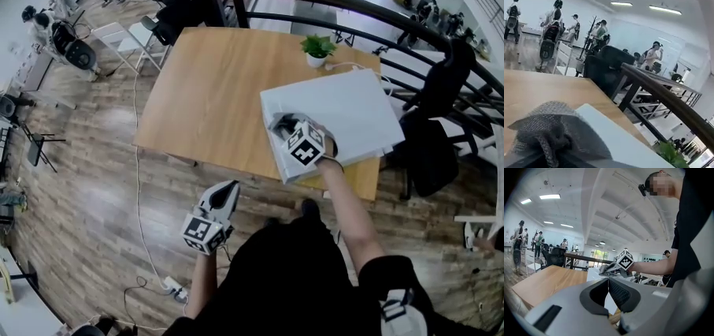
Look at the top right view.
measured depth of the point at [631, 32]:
586.1 centimetres
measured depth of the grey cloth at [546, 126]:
8.3 centimetres
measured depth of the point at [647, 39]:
551.9 centimetres
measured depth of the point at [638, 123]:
226.1 centimetres
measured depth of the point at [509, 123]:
32.5 centimetres
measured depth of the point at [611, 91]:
107.7 centimetres
